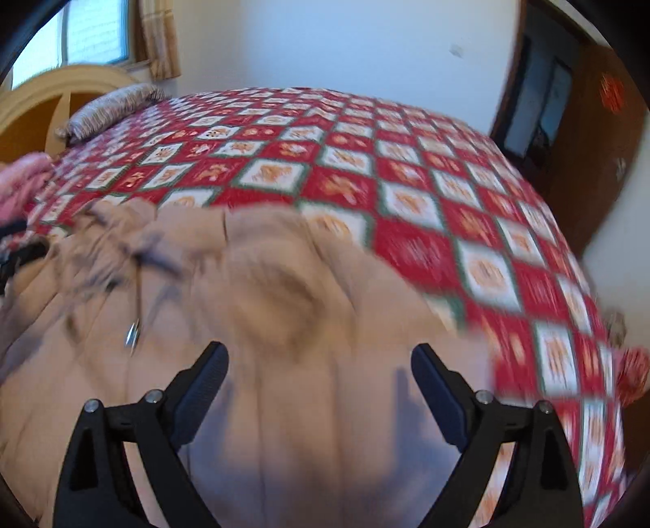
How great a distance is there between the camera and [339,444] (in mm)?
105

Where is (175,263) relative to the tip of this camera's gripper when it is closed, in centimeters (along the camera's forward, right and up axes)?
(3.3, -10.5, 4.8)

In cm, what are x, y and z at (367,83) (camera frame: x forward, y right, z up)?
(119.4, 31.6, 123.2)

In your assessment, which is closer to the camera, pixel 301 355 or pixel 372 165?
pixel 301 355

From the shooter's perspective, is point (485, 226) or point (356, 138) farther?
point (356, 138)

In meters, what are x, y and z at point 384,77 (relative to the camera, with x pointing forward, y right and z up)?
(1.132, 0.420, 1.248)

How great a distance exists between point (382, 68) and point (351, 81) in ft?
0.72

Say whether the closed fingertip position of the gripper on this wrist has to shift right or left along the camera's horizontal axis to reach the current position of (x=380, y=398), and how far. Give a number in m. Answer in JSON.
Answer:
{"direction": "right", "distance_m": 0.032}

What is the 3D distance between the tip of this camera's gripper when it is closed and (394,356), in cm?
4.4

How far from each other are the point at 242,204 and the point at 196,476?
25.9 centimetres

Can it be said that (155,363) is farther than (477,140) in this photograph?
No

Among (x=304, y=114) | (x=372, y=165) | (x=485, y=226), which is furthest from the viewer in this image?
(x=304, y=114)

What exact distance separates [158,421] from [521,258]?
373mm

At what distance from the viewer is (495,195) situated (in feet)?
1.12

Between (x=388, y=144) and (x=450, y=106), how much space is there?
137.2cm

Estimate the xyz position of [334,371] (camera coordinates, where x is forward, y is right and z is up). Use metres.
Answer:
(0.130, 0.010, -0.050)

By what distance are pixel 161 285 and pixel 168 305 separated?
1.9 cm

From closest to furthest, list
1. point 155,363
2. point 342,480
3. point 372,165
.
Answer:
point 342,480
point 155,363
point 372,165

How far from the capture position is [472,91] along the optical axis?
102.6 centimetres

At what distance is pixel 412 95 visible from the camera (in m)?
1.19

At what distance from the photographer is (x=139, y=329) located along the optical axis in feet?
0.44

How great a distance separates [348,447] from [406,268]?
16.4 cm

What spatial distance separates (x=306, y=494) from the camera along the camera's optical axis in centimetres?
8.9

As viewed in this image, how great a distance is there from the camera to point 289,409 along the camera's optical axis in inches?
4.51

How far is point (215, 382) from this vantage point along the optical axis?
3.73 inches

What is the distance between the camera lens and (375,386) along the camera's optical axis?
4.86 inches

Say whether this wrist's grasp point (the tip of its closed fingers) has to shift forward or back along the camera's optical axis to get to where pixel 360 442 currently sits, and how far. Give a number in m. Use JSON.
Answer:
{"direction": "back", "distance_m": 0.024}
